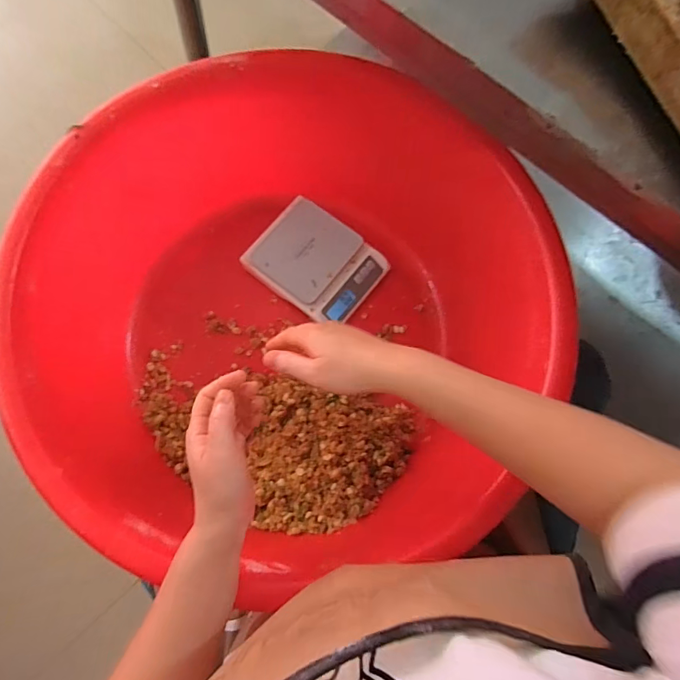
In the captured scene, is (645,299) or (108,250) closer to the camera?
(108,250)

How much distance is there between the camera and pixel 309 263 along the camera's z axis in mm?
636

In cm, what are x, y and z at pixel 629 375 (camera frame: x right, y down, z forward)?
(63.5, 8.2, 101.4)

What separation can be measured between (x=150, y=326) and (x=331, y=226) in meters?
0.315

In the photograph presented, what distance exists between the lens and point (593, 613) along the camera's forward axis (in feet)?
0.854

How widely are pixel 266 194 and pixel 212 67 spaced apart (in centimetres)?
18.8

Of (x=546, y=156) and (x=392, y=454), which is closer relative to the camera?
(x=546, y=156)

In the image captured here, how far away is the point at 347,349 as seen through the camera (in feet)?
1.274

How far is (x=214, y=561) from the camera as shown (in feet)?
1.104

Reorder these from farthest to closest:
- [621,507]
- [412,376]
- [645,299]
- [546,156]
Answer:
[645,299] → [546,156] → [412,376] → [621,507]

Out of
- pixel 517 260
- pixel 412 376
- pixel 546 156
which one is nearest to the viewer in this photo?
pixel 412 376

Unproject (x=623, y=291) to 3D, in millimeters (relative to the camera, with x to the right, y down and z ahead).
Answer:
(623, -105, 1024)

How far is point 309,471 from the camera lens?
1.736 ft

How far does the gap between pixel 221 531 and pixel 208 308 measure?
1.250 feet

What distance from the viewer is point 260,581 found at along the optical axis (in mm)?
386

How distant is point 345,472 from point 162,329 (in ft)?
1.125

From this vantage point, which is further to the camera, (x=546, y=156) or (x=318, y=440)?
(x=318, y=440)

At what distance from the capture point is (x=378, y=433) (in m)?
0.575

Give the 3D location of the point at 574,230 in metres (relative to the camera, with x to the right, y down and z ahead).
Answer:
(0.537, -0.251, 1.067)

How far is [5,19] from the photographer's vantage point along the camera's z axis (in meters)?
1.269

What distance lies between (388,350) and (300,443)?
22.5cm

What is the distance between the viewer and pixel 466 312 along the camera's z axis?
62.4 centimetres

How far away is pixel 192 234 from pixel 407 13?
1.326 feet
